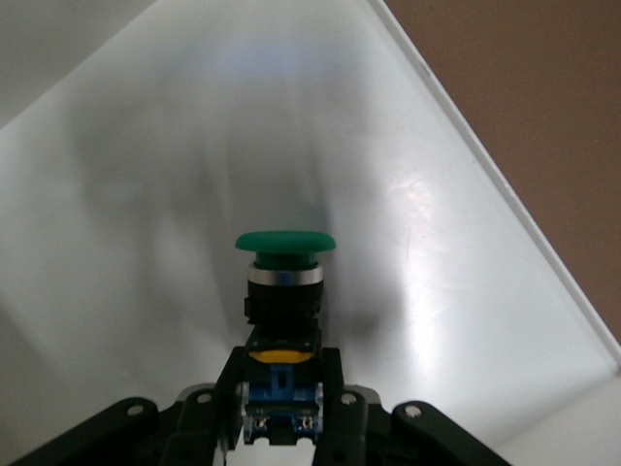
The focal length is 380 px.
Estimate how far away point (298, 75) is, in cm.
16.2
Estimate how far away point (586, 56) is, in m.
0.21
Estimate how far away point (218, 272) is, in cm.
17.2
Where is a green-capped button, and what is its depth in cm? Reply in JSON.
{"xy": [281, 249], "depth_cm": 14.0}
